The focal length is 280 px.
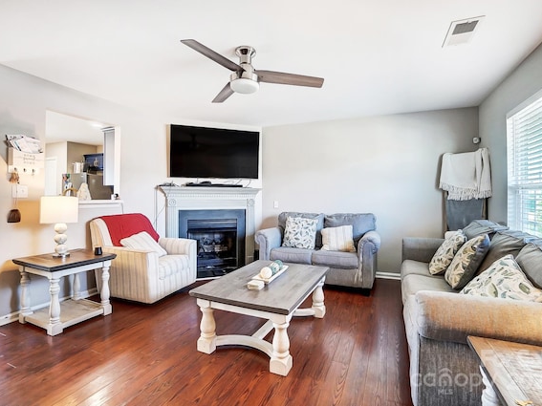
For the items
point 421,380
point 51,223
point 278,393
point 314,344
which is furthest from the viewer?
point 51,223

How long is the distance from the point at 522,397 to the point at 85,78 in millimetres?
3793

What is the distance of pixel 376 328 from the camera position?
2544 mm

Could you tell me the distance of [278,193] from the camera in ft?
15.7

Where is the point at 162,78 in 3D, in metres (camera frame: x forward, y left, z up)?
(2.88, 1.10, 1.26)

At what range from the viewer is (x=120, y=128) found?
371 centimetres

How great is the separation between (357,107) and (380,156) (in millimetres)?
826

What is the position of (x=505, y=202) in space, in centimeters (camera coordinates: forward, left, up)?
(292, -244, 1)

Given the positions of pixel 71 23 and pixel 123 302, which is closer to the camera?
pixel 71 23

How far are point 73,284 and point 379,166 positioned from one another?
416 cm

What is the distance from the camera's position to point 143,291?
2.98m

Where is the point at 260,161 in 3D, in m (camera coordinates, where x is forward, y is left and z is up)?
(4.86, 0.18, 0.71)

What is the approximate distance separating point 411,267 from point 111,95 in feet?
12.6

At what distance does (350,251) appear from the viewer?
3740 millimetres

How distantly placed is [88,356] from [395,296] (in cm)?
309

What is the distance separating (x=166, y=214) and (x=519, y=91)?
4306 millimetres

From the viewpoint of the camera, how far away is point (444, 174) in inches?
146

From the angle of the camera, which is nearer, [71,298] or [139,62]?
[139,62]

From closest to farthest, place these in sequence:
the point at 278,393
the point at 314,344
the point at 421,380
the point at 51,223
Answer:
the point at 421,380 < the point at 278,393 < the point at 314,344 < the point at 51,223

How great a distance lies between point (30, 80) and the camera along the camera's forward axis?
2.80 metres

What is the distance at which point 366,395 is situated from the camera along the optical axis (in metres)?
1.68

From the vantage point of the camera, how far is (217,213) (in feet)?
14.6

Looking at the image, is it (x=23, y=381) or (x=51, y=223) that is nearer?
(x=23, y=381)
